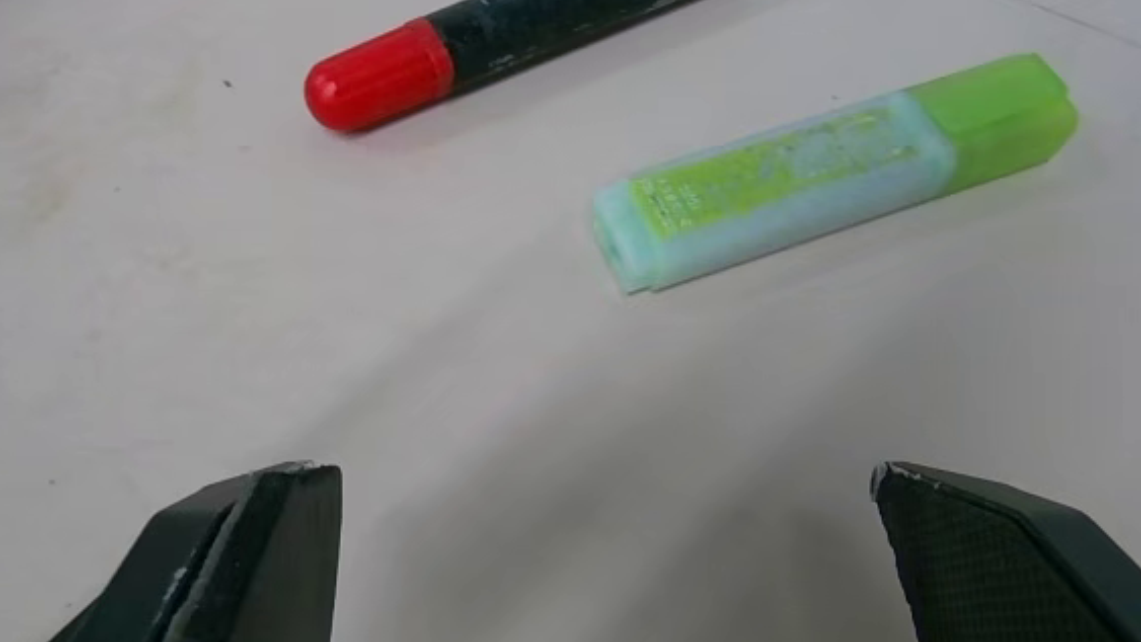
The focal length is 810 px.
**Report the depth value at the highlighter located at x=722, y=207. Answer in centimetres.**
around 15.1cm

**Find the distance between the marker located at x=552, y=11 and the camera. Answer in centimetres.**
around 17.8cm

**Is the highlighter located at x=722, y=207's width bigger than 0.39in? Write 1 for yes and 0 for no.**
1

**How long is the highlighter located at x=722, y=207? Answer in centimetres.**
around 10.1cm

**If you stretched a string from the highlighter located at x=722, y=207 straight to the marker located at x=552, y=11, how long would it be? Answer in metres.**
around 0.066m

